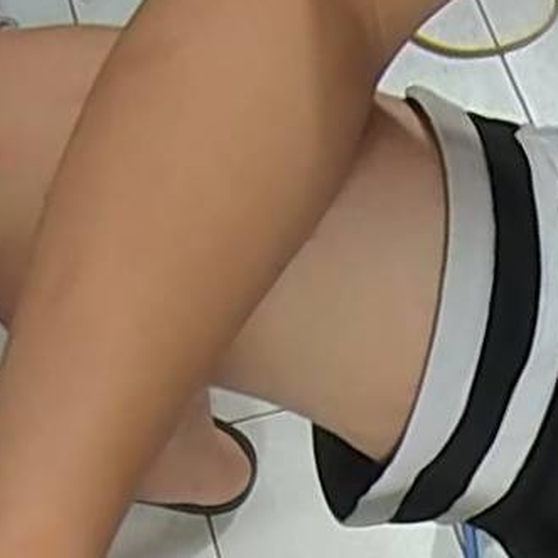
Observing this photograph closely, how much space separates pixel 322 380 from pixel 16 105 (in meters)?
0.155

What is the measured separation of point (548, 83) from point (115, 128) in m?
0.769

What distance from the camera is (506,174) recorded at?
37.4 cm

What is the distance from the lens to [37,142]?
0.318m

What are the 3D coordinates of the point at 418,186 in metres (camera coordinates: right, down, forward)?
(0.051, -0.033, 0.357)

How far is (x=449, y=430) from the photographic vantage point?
386 mm

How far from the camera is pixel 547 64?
3.139 ft

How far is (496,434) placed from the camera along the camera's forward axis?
392 mm

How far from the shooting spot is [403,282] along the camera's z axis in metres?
0.351

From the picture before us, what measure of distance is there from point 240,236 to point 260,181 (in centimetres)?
1.7

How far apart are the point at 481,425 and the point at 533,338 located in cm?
4.4

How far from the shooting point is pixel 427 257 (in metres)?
0.353

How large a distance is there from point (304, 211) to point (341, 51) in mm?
48

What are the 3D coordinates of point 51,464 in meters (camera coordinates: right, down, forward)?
(-0.057, 0.046, 0.226)

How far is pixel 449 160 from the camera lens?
35.7cm

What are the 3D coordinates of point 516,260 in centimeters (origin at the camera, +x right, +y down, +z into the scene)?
(8.9, -0.6, 36.7)

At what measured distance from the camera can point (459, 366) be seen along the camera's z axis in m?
0.368
